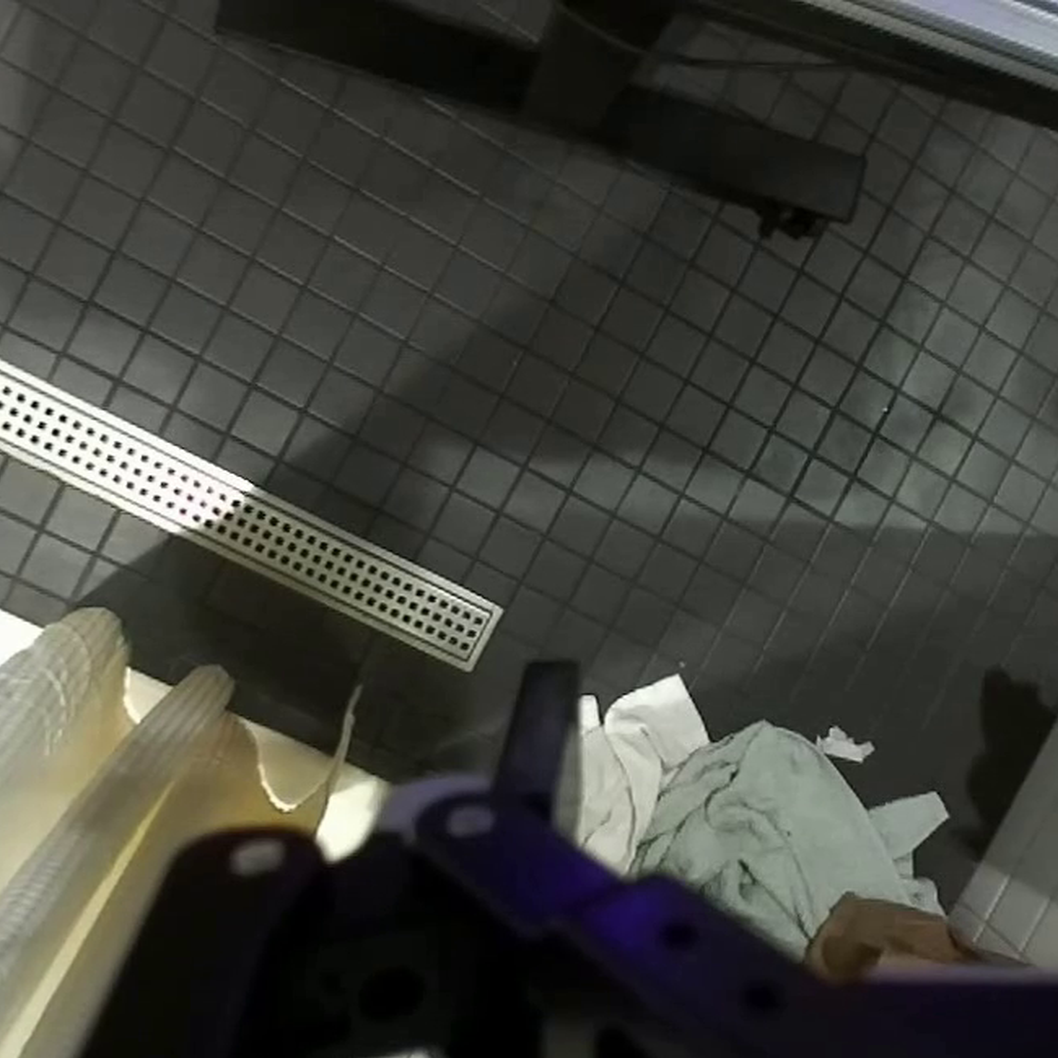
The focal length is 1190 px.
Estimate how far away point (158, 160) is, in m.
1.15
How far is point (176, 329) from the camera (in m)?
1.18
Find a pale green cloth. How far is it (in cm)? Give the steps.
Position in the image: (769, 840)
Edges: (663, 788), (937, 905)
Size in the image = √((937 - 663)² + (905 - 788)²) = 298 px
True size ≈ 34.5 cm
Distance = focal length × true size / size in the image = 1190 × 34.5 / 298 = 137.8 cm
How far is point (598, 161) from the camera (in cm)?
122.6
